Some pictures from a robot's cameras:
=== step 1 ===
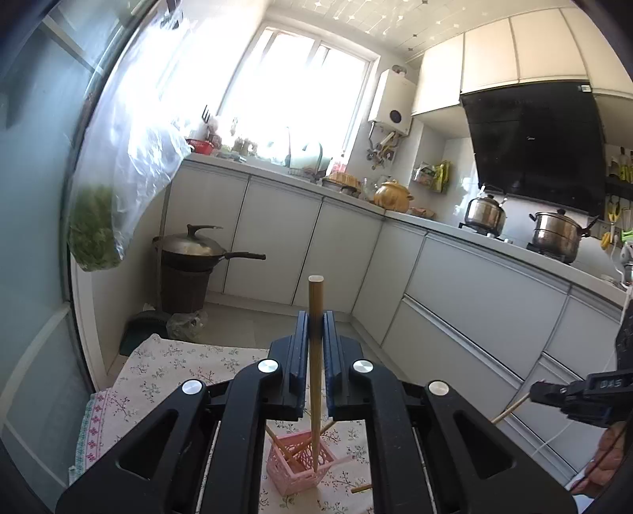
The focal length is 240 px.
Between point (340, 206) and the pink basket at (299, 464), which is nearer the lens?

The pink basket at (299, 464).

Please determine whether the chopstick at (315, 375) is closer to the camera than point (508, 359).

Yes.

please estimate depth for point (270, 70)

About 155cm.

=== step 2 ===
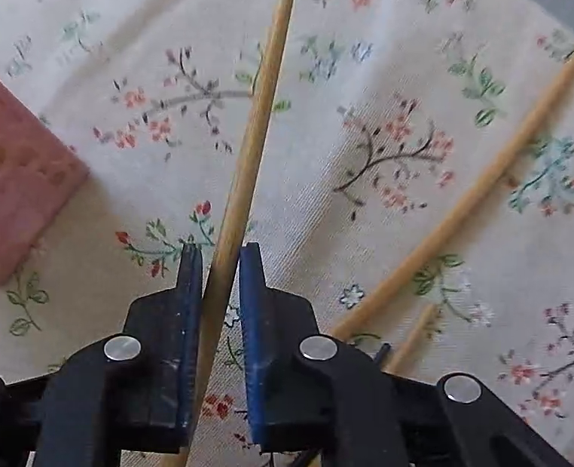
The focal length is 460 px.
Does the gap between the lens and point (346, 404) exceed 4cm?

Yes.

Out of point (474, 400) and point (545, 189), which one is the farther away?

Point (545, 189).

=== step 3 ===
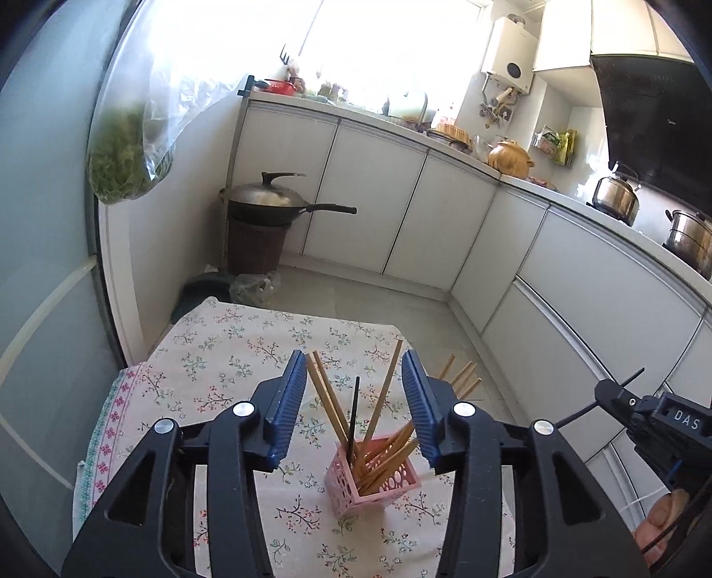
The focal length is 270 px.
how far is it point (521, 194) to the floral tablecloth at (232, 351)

About 122cm.

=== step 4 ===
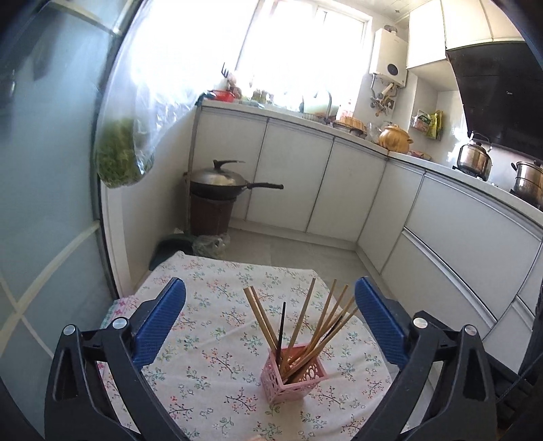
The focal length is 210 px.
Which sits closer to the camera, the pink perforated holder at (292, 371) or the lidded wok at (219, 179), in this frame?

The pink perforated holder.

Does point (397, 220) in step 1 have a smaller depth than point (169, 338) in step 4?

No.

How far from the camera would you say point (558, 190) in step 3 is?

About 130cm.

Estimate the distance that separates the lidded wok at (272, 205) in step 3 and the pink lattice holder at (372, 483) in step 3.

About 83cm.

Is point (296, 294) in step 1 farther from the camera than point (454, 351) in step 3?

Yes.

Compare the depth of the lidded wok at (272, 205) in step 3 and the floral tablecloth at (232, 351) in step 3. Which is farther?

The lidded wok.

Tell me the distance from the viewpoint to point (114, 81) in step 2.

About 20cm.

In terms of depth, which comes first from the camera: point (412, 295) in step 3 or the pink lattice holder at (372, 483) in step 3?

The pink lattice holder at (372, 483) in step 3.

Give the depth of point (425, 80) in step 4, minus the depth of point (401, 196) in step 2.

92cm.

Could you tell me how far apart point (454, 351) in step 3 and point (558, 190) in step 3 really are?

About 124cm.

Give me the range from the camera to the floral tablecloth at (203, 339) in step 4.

About 36cm.

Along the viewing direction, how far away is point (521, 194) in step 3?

About 99cm.

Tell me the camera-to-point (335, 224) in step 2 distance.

About 19cm.

